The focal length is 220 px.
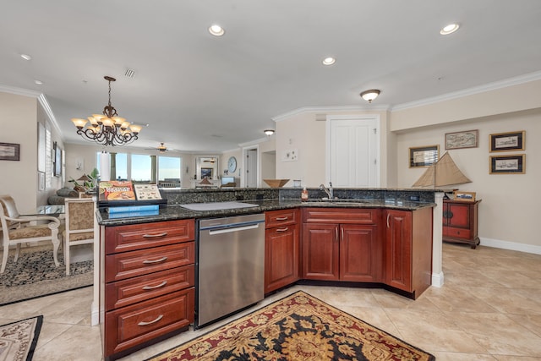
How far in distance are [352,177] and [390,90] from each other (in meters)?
1.61

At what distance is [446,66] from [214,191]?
10.7ft

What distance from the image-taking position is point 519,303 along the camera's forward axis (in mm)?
2064

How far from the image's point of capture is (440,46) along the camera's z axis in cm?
236

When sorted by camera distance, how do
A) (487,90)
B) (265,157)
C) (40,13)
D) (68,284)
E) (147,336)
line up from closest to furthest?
(147,336) → (40,13) → (68,284) → (487,90) → (265,157)

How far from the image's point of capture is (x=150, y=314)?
148cm

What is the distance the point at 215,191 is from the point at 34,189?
12.0 ft

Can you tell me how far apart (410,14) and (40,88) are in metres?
5.16

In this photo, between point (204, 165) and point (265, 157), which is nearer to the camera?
point (265, 157)

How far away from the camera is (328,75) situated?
3074 mm

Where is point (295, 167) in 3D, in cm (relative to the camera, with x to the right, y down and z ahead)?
(52, -27, 461)

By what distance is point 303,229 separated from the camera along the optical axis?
2.41m

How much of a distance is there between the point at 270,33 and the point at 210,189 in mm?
1706

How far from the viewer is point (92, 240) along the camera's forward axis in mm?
2803

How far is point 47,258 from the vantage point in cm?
316

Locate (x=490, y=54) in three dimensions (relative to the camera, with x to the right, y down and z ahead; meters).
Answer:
(2.51, -1.44, 2.52)

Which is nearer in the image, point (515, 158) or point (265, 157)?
point (515, 158)

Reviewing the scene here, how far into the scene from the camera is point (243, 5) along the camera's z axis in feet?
5.94

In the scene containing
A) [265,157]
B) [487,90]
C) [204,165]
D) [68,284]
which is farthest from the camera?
[204,165]

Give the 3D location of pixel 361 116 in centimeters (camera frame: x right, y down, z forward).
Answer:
(179, -127, 434)

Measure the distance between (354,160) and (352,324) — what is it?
124 inches

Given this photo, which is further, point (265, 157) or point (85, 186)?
point (265, 157)

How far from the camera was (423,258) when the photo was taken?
2.29 metres
